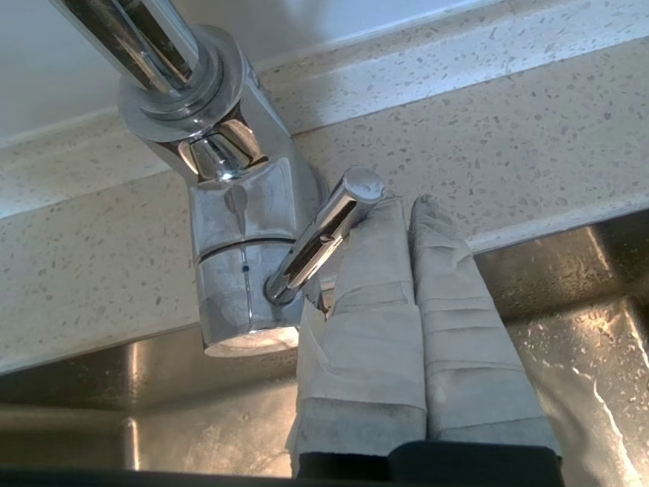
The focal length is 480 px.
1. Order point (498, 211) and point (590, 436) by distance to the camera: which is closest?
point (498, 211)
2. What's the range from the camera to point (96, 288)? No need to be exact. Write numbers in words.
two hundred ninety-five millimetres
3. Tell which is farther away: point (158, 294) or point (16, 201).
point (16, 201)
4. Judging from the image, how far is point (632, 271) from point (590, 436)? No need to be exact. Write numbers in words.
one hundred forty-eight millimetres
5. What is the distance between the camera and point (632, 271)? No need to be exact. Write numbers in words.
three hundred forty-eight millimetres
